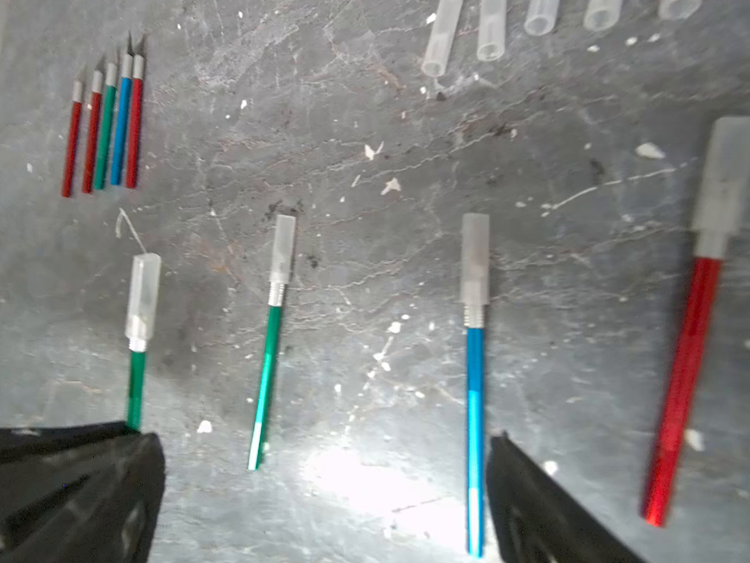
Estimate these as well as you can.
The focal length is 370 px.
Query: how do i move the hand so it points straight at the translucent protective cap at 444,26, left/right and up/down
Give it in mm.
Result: Correction is 61 millimetres right and 97 millimetres up.
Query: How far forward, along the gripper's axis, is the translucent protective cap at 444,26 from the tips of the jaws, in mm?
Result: The translucent protective cap at 444,26: 164 millimetres.
